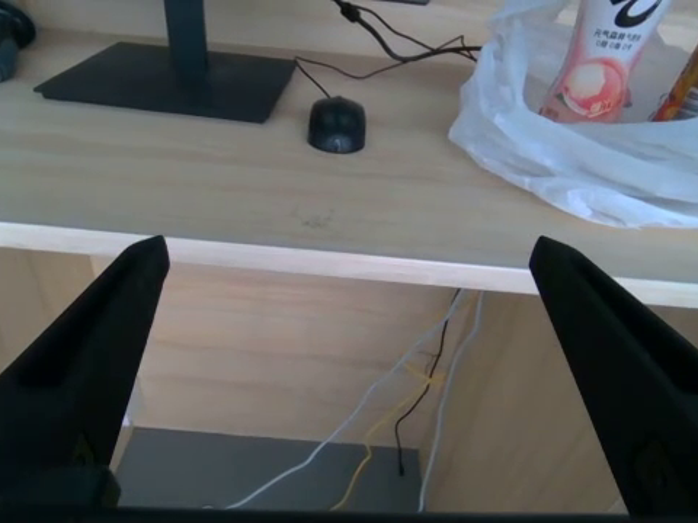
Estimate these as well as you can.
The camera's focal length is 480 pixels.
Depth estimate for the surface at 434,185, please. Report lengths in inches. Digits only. 14.9
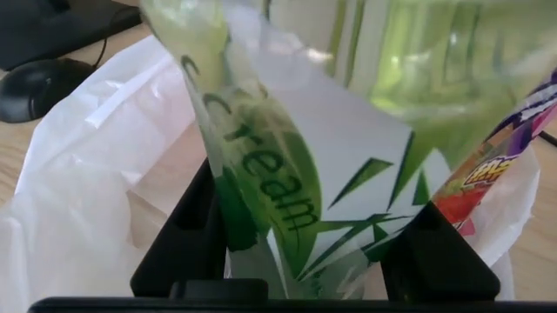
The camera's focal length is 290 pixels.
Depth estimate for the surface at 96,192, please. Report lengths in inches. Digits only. 6.2
